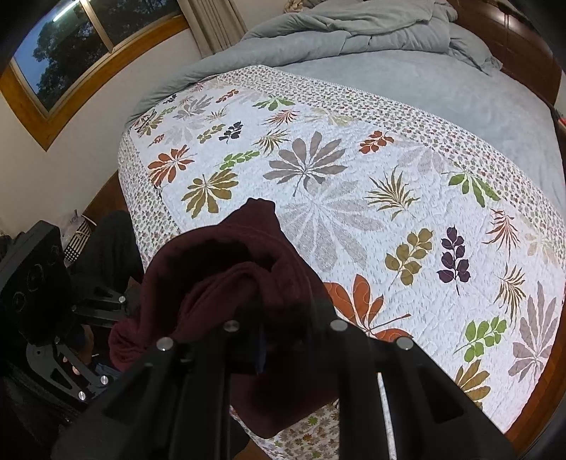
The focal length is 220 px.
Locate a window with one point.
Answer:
(63, 49)

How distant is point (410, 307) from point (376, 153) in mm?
306

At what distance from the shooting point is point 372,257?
0.31 meters

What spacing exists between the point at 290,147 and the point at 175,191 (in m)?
0.30

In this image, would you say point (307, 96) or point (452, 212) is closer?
point (452, 212)

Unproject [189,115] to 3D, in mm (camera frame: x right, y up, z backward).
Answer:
(-365, 458, -693)

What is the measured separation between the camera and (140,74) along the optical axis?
3.353ft

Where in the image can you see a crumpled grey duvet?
[353,32]

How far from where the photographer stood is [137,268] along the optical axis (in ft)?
1.71

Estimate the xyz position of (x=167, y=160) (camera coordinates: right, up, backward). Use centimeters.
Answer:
(-35.6, 22.6, -57.2)

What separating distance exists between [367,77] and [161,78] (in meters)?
1.49

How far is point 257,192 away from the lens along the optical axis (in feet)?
1.40

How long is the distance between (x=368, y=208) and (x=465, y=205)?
0.19 metres

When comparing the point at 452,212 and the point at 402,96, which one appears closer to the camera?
the point at 452,212

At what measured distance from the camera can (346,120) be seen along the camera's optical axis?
49.4 centimetres

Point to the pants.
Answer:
[226, 268]

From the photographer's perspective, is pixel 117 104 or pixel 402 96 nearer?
pixel 402 96

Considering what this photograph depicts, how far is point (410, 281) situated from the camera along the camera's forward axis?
0.27 metres

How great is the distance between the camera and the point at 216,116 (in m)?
0.64

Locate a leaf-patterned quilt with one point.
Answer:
(353, 176)

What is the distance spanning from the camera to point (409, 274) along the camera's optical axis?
0.912ft
